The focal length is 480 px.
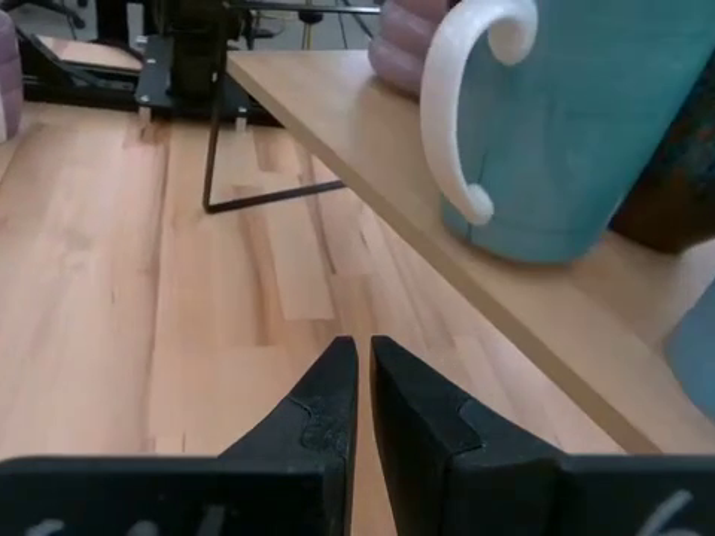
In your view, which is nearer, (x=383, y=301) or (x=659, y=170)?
(x=659, y=170)

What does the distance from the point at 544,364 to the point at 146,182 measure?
387 mm

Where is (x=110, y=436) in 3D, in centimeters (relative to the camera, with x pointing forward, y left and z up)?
(26.6, 14.2, -9.8)

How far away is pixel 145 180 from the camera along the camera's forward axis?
1.465ft

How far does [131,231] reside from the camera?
0.392 metres

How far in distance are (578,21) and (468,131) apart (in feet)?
0.178

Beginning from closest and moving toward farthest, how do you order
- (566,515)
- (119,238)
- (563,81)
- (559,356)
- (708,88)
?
(566,515), (563,81), (559,356), (708,88), (119,238)

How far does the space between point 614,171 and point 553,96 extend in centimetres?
3.9

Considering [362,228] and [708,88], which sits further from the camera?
[362,228]

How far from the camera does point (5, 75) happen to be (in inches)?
15.42

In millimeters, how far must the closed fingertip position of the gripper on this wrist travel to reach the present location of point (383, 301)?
303

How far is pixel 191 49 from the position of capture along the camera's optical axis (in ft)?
1.671

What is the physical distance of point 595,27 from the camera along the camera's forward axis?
0.548 feet

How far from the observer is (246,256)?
1.335 ft

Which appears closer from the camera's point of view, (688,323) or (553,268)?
(688,323)

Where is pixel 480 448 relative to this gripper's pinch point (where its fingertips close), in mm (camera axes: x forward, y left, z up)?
(-49, -13, -3)

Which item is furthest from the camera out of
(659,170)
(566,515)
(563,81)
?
(659,170)

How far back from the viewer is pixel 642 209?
266 millimetres

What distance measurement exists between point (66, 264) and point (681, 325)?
1.259 ft

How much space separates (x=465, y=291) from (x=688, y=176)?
12.2 centimetres

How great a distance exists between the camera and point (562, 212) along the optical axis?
0.207 m

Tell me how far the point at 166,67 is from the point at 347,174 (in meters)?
0.415

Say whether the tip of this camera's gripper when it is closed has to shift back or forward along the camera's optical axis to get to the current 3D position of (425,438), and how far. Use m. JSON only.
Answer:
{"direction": "back", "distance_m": 0.039}

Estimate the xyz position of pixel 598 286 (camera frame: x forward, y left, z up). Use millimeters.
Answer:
(245, -117, -9)

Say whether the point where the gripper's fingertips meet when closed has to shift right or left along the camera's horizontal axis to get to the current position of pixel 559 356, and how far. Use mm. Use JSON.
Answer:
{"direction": "right", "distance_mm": 79}

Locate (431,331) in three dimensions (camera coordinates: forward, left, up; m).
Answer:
(0.402, -0.060, -0.052)

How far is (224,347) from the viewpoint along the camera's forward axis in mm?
334
